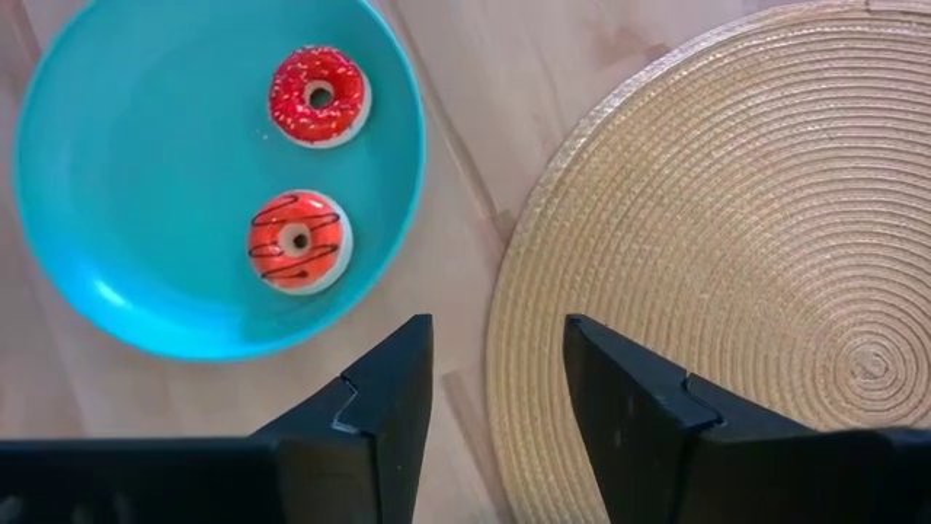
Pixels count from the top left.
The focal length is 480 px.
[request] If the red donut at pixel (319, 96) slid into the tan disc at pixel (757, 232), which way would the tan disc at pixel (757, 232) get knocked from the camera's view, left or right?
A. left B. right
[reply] B. right
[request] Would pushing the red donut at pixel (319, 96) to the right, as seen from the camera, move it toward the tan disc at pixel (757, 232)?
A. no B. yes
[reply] B. yes
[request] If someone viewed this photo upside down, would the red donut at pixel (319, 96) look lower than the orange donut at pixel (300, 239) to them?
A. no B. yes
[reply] B. yes
